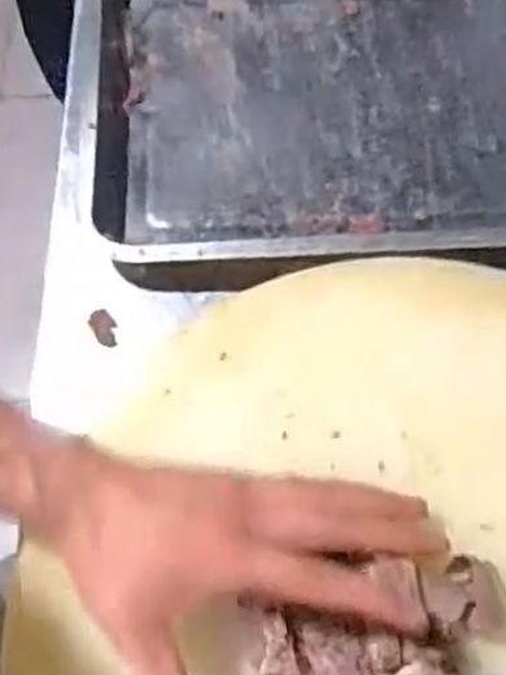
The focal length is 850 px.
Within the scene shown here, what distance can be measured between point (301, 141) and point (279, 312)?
0.184 metres

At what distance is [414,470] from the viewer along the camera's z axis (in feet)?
1.681

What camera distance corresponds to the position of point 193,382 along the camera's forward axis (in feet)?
1.745

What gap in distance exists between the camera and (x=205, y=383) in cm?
53.1

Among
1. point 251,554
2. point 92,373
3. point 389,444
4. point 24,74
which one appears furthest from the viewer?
point 24,74

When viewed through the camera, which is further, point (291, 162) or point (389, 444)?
point (291, 162)

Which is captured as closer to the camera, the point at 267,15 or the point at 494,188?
the point at 494,188

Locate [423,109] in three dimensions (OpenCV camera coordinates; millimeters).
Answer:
(136, -180, 669)

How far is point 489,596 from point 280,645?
122 mm

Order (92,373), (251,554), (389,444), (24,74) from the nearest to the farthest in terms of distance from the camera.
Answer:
(251,554) < (389,444) < (92,373) < (24,74)

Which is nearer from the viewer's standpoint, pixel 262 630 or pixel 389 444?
pixel 262 630

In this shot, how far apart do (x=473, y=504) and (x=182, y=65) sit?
0.413 meters

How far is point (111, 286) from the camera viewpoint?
2.060ft

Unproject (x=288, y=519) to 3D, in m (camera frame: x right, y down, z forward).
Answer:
(0.019, 0.096, 0.445)

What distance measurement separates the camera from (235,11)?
0.706m

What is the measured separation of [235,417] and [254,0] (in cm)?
37.7

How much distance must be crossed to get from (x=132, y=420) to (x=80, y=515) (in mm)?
94

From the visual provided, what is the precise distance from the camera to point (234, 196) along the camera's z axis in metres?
0.649

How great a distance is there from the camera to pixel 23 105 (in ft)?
5.458

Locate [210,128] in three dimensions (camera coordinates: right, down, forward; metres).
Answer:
(-0.033, -0.163, 0.665)

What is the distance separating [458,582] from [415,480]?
67 mm

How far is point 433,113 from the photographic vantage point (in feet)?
2.191

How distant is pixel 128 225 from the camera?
0.647 metres
